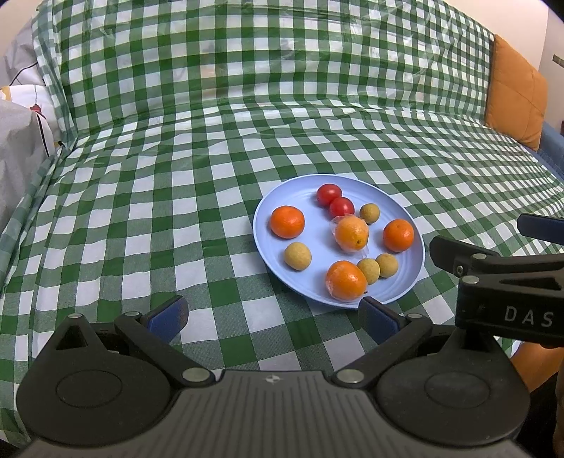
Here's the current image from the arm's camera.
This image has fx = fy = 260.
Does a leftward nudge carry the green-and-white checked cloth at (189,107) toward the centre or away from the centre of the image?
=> away from the centre
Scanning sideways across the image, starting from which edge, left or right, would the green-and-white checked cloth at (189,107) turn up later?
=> right
